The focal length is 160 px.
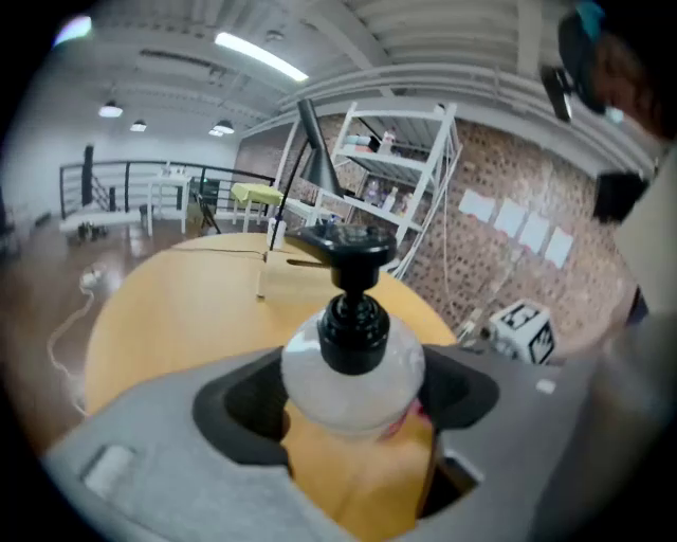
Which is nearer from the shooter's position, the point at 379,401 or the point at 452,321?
the point at 379,401

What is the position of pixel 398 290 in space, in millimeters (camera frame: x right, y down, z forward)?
(222, 91, 649)

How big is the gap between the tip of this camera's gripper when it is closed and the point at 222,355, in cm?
24.5

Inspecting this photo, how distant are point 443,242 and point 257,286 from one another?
158.0cm

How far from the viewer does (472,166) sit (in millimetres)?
1103

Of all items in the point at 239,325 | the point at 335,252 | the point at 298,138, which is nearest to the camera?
the point at 335,252

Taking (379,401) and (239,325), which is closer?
(379,401)

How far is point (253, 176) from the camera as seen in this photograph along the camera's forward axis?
2.812 metres

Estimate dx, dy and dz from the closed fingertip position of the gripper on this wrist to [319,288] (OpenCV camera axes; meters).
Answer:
(-0.074, -0.003, 0.293)

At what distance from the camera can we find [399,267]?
4.873ft

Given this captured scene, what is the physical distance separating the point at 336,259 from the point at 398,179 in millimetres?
1873

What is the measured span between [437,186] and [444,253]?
2.052ft

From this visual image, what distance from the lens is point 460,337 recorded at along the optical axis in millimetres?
1341

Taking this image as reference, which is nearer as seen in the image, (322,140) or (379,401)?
(379,401)

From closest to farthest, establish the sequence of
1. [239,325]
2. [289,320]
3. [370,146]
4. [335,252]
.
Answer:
[335,252] → [239,325] → [289,320] → [370,146]

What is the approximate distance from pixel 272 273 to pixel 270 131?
4.758 metres

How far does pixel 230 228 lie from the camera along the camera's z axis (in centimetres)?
237.0

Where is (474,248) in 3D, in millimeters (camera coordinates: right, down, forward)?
(1174, -190, 1215)

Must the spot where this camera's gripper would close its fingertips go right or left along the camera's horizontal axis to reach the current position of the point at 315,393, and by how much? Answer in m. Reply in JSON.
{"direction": "left", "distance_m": 0.026}

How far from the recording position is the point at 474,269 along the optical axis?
1.233 meters

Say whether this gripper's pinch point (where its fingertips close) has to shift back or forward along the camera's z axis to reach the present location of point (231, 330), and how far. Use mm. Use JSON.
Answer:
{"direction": "forward", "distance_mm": 138}

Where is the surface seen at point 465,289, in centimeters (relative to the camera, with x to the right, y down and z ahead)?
(114.1, 19.5, 129.7)

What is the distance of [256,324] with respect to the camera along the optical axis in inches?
11.17

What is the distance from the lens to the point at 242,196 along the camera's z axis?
1942 millimetres

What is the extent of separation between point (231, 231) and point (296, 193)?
1.387 meters

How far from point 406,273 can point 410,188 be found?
908mm

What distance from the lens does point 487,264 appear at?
3.787 ft
